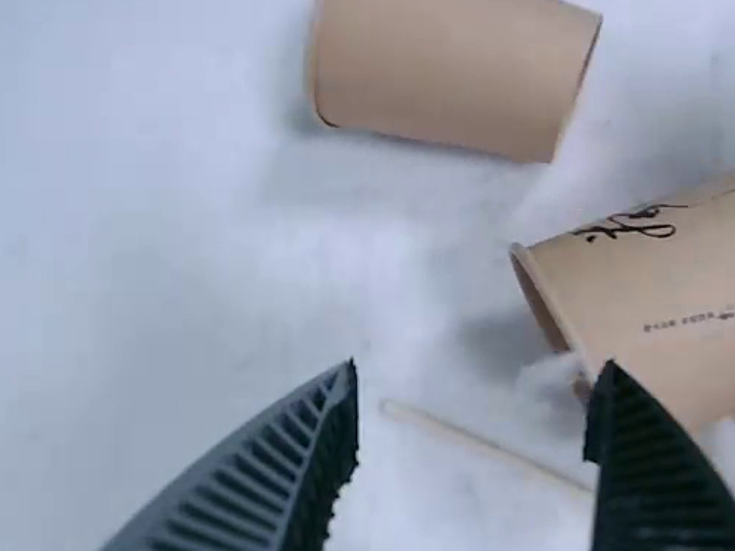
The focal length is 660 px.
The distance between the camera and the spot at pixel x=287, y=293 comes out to 251mm.
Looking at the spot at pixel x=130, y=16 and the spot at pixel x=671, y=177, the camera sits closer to the spot at pixel x=671, y=177.
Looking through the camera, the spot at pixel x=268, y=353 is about 247mm away.
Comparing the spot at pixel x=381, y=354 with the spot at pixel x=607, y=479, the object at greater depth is the spot at pixel x=381, y=354.
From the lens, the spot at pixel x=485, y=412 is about 221mm away.
